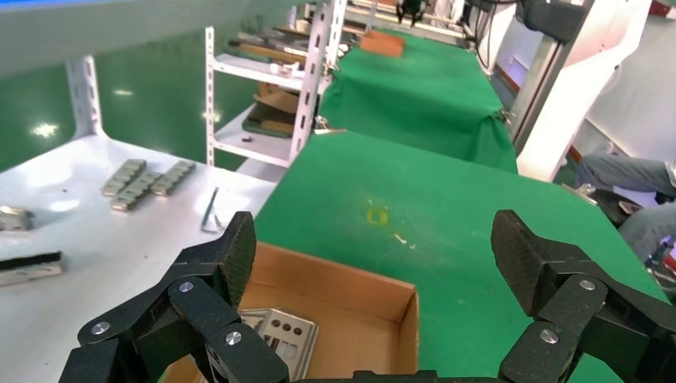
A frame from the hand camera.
Query: I'd like the distance from the camera to the spot at x=462, y=134. (Unit: centimeters)
Result: 126.0 cm
Query: Please tell me the depth of the spot at x=437, y=215 as seen from the camera. (Unit: centimeters)
Result: 59.5 cm
Query: Depth to the spot at x=208, y=182, please. (Unit: centimeters)
Result: 74.8 cm
